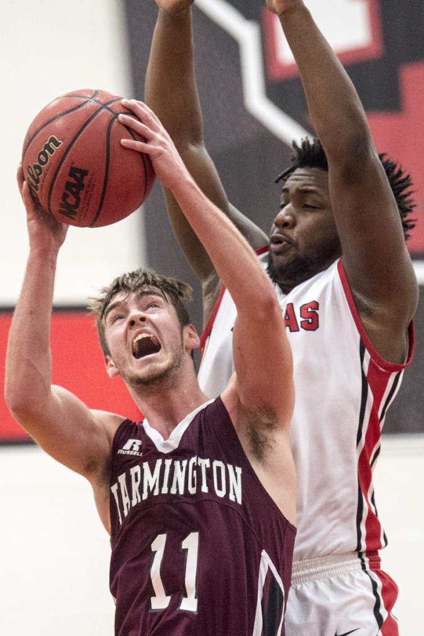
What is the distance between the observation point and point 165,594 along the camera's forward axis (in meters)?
3.98

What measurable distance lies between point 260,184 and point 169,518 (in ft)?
12.5

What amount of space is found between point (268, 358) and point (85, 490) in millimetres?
3539

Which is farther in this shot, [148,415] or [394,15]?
[394,15]

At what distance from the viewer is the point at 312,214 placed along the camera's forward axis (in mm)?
5402

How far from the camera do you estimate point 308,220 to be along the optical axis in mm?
5379

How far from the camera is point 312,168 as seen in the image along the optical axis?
565 cm

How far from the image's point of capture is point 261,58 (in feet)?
26.6

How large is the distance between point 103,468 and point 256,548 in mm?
727

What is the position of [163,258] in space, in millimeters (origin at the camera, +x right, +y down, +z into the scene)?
(-242, -300, 7805)

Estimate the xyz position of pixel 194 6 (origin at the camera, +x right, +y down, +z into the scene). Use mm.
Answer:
(-91, -1634, 8187)

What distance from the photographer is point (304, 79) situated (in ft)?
15.8

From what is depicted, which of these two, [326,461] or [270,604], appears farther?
[326,461]

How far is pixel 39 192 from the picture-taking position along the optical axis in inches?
161

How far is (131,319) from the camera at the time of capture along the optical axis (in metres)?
4.71

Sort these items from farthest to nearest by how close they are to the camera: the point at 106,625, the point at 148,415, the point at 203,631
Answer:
1. the point at 106,625
2. the point at 148,415
3. the point at 203,631

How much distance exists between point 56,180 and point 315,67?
114 centimetres

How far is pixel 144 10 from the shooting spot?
8172 mm

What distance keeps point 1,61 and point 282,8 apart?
373 centimetres

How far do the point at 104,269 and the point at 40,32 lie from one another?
4.46 ft

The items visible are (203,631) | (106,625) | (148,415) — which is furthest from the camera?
(106,625)

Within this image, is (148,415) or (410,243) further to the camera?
(410,243)

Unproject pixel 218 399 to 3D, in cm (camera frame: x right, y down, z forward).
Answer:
(2, 23, 448)
